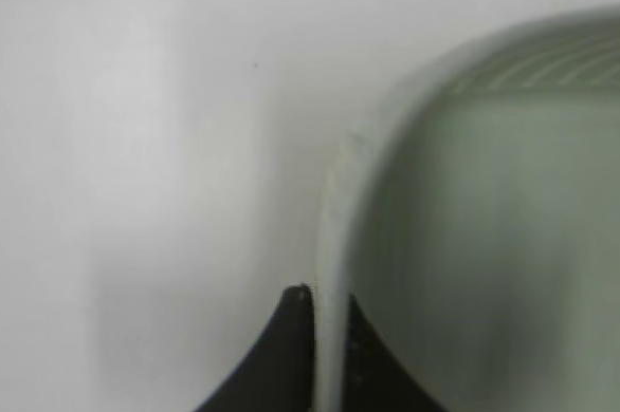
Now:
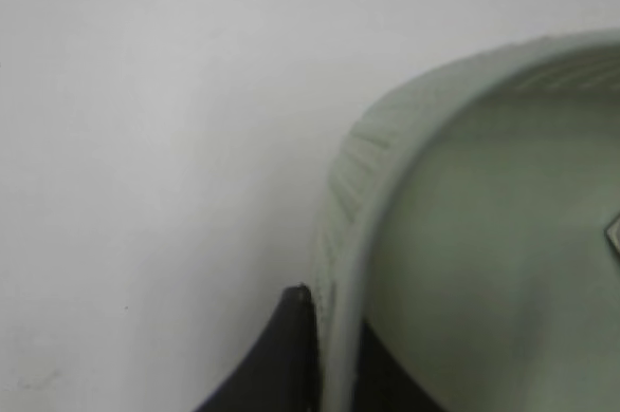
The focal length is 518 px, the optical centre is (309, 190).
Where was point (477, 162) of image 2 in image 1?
out of view
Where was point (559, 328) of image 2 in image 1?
out of view
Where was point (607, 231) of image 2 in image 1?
out of view
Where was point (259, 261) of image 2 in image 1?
out of view
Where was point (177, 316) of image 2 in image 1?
out of view
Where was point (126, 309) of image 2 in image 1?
out of view
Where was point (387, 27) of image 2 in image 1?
out of view
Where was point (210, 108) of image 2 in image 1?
out of view
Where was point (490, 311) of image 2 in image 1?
out of view
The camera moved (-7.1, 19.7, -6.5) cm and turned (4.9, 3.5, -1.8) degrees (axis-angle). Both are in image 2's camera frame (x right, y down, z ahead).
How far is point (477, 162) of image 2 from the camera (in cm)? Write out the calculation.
Same point in image 1: out of view, so can't triangulate
Depth ≈ 18.2 cm
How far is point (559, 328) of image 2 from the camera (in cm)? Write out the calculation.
Same point in image 1: out of view, so can't triangulate
Depth ≈ 18.9 cm
